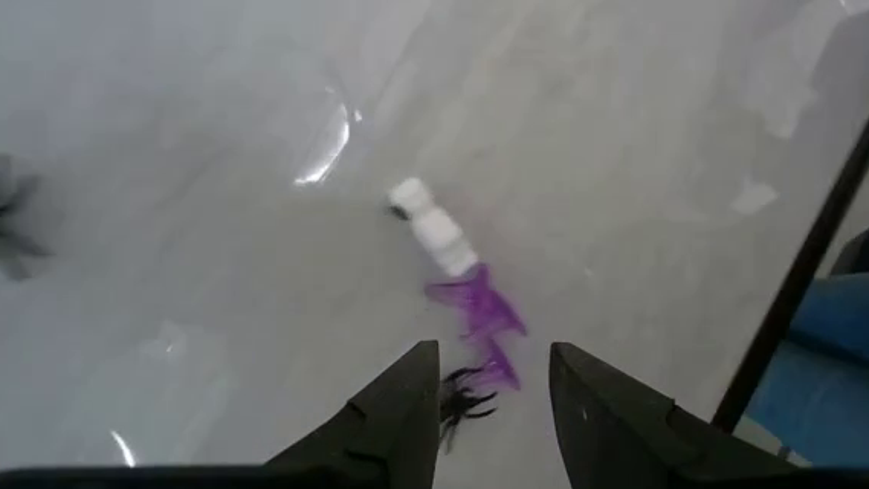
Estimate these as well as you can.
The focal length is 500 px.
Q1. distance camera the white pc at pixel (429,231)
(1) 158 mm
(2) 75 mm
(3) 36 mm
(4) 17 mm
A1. (1)

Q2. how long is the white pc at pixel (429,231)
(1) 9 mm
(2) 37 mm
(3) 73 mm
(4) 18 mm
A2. (2)

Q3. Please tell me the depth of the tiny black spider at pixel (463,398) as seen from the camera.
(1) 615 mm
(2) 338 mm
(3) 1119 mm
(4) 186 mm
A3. (4)

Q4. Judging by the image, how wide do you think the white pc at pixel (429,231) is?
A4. 13 mm.

